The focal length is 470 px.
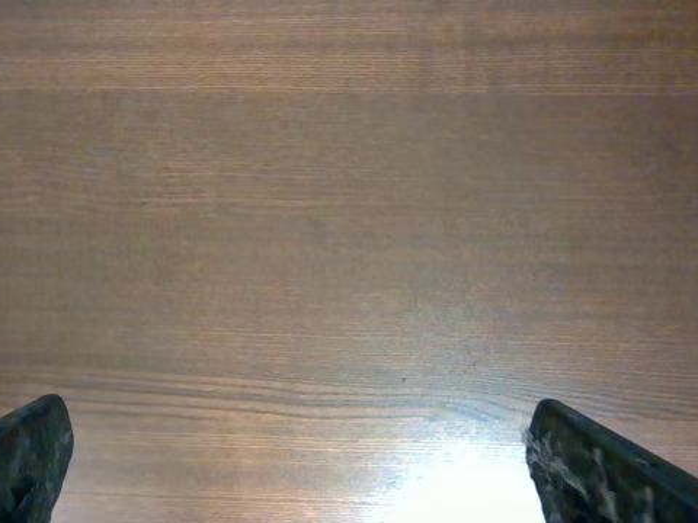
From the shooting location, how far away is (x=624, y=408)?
429 millimetres

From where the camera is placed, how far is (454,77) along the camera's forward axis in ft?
1.349

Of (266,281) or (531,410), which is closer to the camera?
(266,281)

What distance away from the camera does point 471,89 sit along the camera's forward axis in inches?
16.25

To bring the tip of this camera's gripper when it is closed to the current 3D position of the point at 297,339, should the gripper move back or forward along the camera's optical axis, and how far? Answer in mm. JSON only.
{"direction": "forward", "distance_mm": 302}

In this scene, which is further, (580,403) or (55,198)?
(580,403)

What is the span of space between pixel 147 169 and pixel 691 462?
52.8 cm

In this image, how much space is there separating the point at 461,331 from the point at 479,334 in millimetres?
15

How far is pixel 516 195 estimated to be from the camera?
0.418 metres

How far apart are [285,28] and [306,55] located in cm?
2.9

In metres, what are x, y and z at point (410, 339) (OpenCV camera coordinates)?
(0.051, 0.066, 0.408)

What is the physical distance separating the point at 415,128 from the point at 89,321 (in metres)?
0.321

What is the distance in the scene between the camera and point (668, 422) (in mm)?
434

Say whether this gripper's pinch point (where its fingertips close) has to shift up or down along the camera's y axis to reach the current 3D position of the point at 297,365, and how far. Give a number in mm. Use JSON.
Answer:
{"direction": "down", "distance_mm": 53}

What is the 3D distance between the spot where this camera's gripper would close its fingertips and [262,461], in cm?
33.4

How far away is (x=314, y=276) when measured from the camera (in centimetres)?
39.8

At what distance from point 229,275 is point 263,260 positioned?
0.104 feet

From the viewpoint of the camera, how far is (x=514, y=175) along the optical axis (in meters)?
0.417

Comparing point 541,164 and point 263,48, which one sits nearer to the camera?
point 263,48

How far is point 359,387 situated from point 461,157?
213 mm

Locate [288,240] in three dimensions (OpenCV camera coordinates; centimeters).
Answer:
(-5.2, -1.8, 39.5)

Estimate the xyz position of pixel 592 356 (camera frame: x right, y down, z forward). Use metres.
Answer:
(0.206, 0.081, 0.426)

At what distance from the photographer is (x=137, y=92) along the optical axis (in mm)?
380

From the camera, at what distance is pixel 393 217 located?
406mm

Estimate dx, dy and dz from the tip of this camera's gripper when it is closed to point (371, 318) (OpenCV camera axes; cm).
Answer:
(2.8, 1.4, 30.9)
